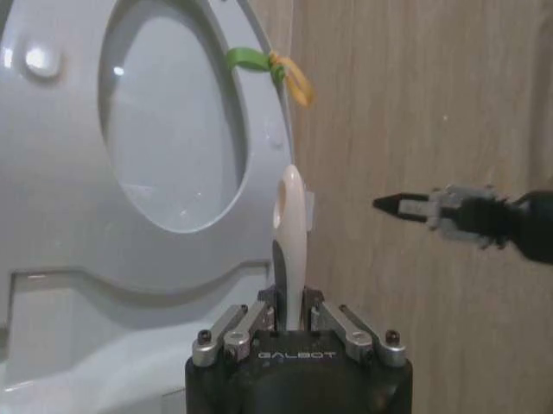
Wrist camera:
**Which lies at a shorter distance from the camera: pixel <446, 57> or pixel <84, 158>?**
pixel <84, 158>

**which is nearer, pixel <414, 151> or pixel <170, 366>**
pixel <170, 366>

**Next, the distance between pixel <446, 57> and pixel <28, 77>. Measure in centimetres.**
73.8 centimetres

